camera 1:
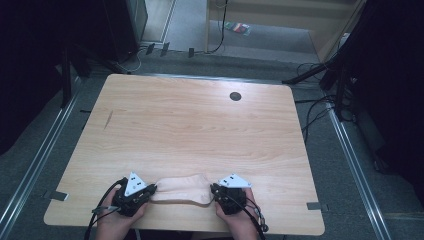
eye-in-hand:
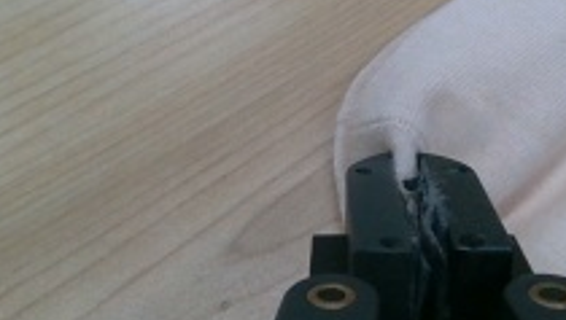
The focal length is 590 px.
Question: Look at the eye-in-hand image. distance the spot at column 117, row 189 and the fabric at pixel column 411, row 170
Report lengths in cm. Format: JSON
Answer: {"value_cm": 6.2}

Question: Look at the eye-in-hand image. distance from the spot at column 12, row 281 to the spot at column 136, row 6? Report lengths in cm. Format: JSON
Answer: {"value_cm": 7.1}

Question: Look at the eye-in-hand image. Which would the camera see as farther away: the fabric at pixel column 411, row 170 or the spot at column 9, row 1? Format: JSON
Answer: {"value": "spot at column 9, row 1"}

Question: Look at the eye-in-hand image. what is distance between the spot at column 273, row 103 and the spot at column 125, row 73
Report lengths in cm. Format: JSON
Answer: {"value_cm": 3.6}

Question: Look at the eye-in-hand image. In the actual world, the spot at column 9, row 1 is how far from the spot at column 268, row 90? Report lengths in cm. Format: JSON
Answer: {"value_cm": 7.1}

